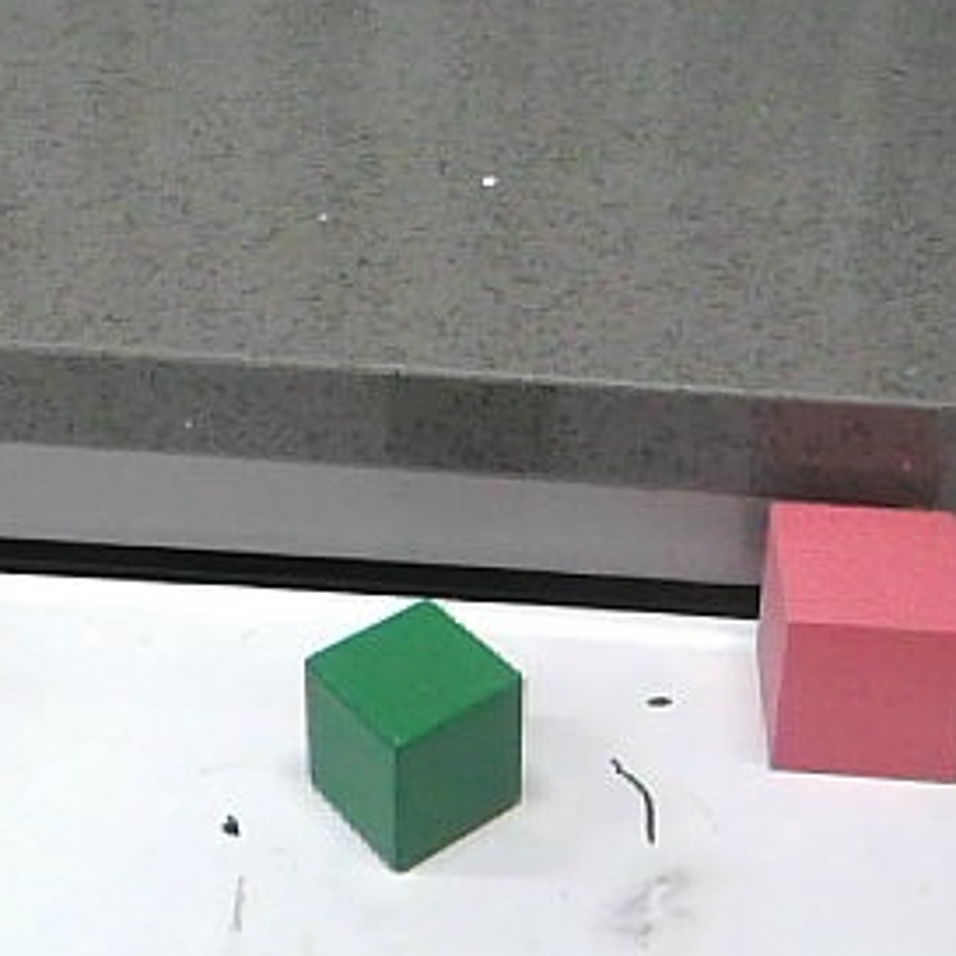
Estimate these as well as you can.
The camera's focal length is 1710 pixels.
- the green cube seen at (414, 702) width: 0.072 metres.
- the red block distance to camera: 0.517 metres.
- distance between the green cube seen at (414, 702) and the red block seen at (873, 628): 0.139 metres.
